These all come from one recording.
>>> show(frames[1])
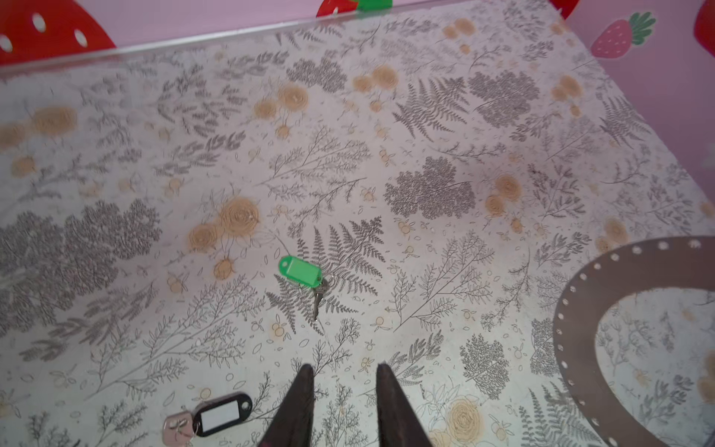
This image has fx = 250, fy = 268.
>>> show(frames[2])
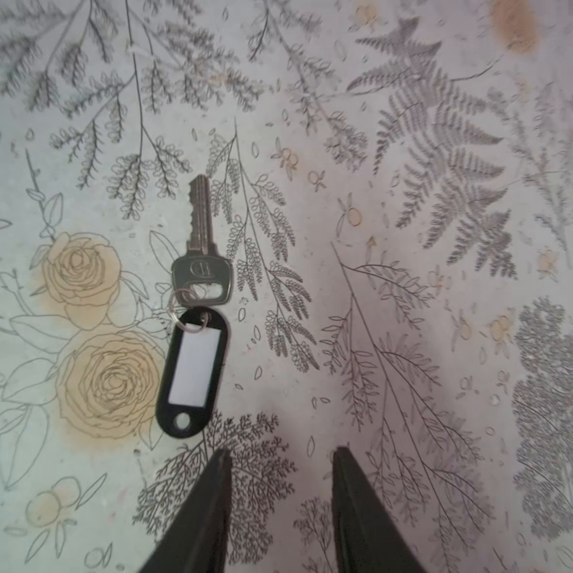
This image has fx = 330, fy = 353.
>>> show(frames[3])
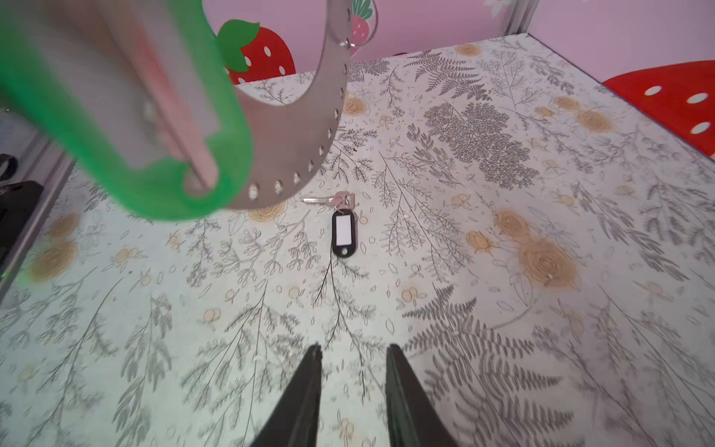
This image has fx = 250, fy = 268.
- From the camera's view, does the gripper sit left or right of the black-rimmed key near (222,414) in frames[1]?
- Right.
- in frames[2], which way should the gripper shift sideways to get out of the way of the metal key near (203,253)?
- Right.
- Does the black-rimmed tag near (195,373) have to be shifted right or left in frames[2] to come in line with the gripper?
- Right.
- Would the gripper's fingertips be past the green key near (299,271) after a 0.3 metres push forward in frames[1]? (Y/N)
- Y.
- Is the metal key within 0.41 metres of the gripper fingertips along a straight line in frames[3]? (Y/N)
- Y.
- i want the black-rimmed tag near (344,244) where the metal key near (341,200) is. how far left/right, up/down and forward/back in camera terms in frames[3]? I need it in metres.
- Left by 0.004 metres, up by 0.039 metres, forward by 0.029 metres.
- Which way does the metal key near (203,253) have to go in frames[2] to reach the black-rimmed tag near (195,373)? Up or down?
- Down.
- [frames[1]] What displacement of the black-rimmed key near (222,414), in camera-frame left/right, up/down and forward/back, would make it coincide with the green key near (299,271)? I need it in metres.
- Right by 0.059 metres, up by 0.113 metres, forward by 0.048 metres.
